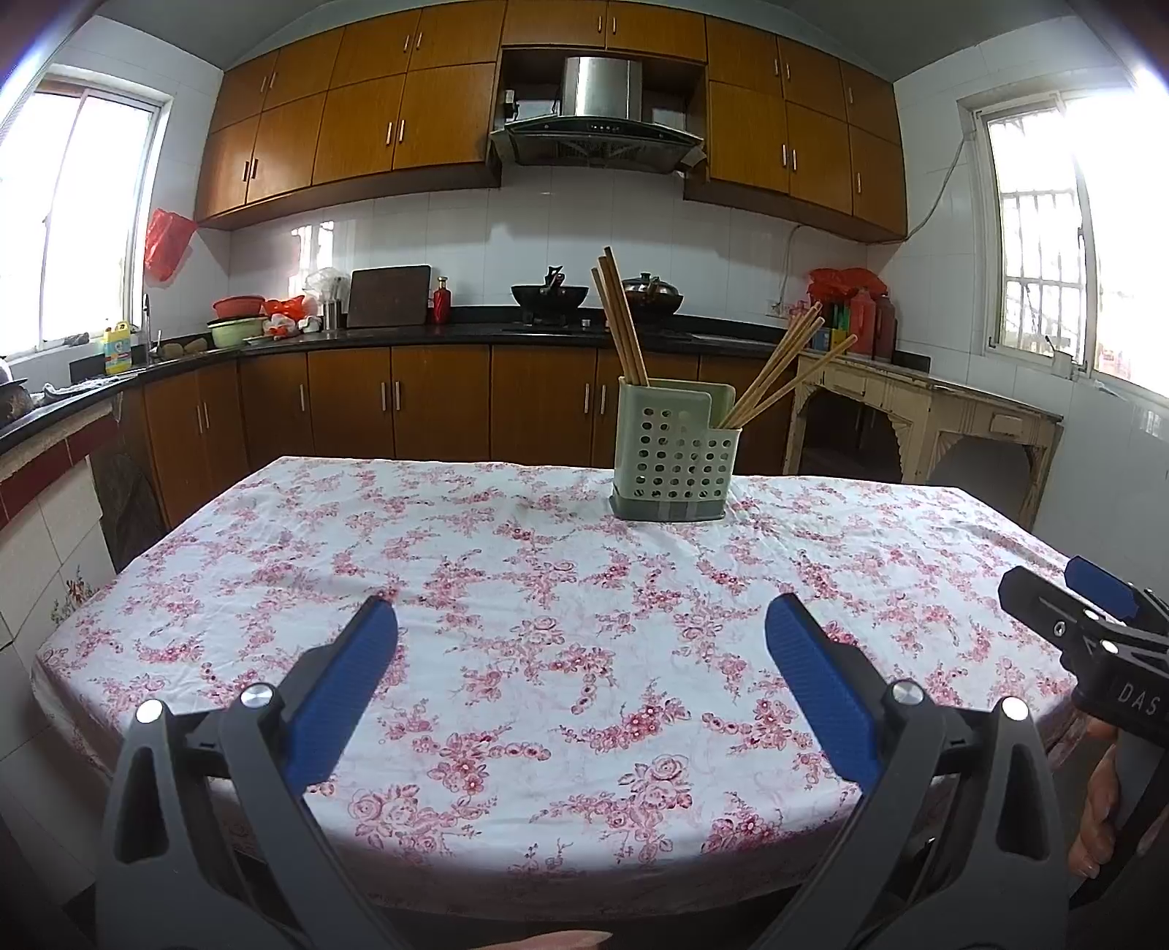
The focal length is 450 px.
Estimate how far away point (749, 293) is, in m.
2.02
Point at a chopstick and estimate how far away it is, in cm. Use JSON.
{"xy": [744, 420], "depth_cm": 45.5}
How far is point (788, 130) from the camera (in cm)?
140.6
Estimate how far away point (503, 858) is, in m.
0.14
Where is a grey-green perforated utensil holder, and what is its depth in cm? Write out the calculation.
Location: (676, 463)
Edges: (616, 447), (735, 456)
Span in pixels = sqrt((735 - 616)^2 + (456 - 447)^2) = 119 px
True span: about 13.0 cm
Distance from the camera = focal length * true span / span in pixels = 450 * 13.0 / 119 = 49.2 cm
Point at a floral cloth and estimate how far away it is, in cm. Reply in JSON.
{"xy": [582, 734], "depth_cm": 21.7}
